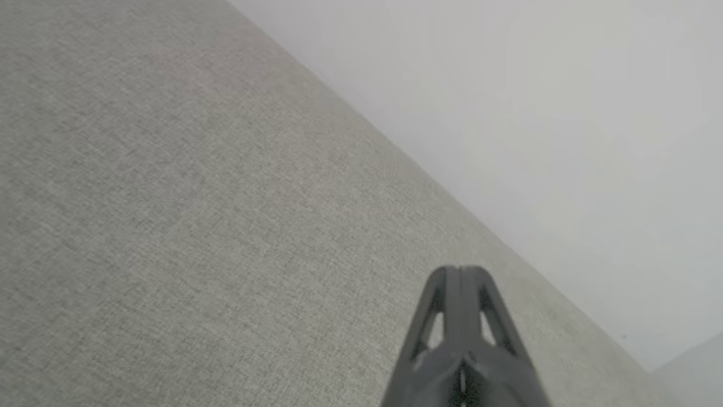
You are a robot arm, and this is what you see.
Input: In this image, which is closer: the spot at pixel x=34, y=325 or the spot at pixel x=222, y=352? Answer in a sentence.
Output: The nearer to the camera, of the spot at pixel x=34, y=325 and the spot at pixel x=222, y=352, is the spot at pixel x=34, y=325.
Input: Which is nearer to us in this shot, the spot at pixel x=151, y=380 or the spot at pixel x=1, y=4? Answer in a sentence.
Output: The spot at pixel x=151, y=380 and the spot at pixel x=1, y=4 differ in depth, and the closer of them is the spot at pixel x=151, y=380.
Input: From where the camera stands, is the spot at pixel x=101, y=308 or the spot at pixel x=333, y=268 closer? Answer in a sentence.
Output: In the comparison between the spot at pixel x=101, y=308 and the spot at pixel x=333, y=268, the closer to the camera is the spot at pixel x=101, y=308.
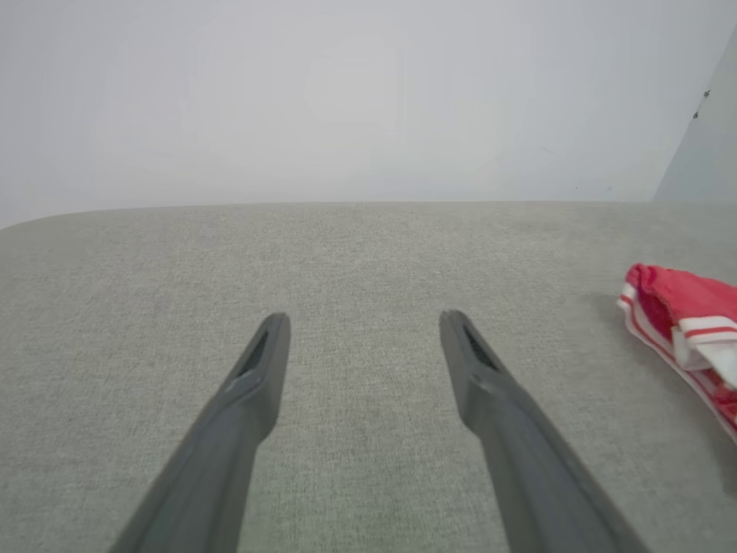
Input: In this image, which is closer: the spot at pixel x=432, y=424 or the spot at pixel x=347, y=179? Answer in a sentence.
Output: The nearer to the camera, of the spot at pixel x=432, y=424 and the spot at pixel x=347, y=179, is the spot at pixel x=432, y=424.
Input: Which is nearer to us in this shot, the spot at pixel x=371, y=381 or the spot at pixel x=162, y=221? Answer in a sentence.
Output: The spot at pixel x=371, y=381 and the spot at pixel x=162, y=221 differ in depth, and the closer of them is the spot at pixel x=371, y=381.
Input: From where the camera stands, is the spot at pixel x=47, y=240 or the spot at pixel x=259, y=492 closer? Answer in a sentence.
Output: In the comparison between the spot at pixel x=47, y=240 and the spot at pixel x=259, y=492, the closer to the camera is the spot at pixel x=259, y=492.
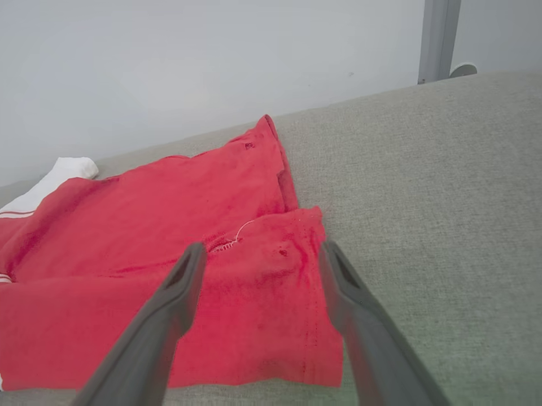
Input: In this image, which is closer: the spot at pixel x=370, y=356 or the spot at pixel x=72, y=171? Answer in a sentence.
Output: The nearer to the camera, of the spot at pixel x=370, y=356 and the spot at pixel x=72, y=171, is the spot at pixel x=370, y=356.
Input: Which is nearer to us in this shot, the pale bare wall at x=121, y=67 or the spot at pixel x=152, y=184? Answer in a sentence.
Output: The pale bare wall at x=121, y=67 and the spot at pixel x=152, y=184 differ in depth, and the closer of them is the spot at pixel x=152, y=184.
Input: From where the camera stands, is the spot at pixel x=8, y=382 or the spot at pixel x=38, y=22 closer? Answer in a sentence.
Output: In the comparison between the spot at pixel x=8, y=382 and the spot at pixel x=38, y=22, the closer to the camera is the spot at pixel x=8, y=382.
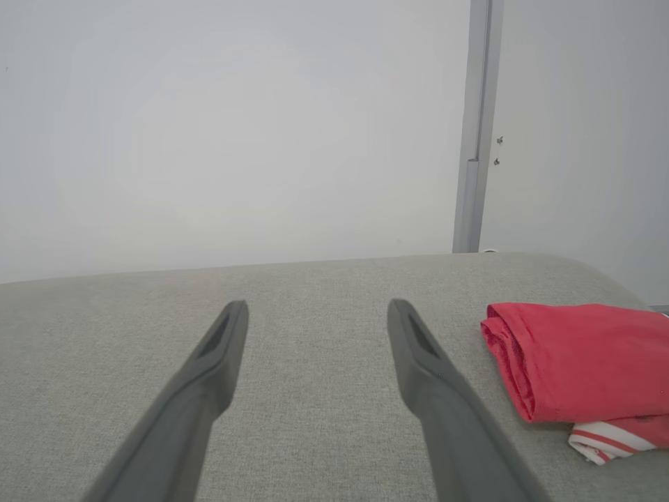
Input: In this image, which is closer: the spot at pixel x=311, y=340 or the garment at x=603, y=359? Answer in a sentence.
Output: The nearer to the camera, of the spot at pixel x=311, y=340 and the garment at x=603, y=359, is the garment at x=603, y=359.
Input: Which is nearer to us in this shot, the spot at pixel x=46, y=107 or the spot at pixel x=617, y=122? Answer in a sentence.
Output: The spot at pixel x=46, y=107 and the spot at pixel x=617, y=122 differ in depth, and the closer of them is the spot at pixel x=46, y=107.
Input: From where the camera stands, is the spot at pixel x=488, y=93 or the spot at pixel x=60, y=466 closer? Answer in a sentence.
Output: In the comparison between the spot at pixel x=488, y=93 and the spot at pixel x=60, y=466, the closer to the camera is the spot at pixel x=60, y=466.
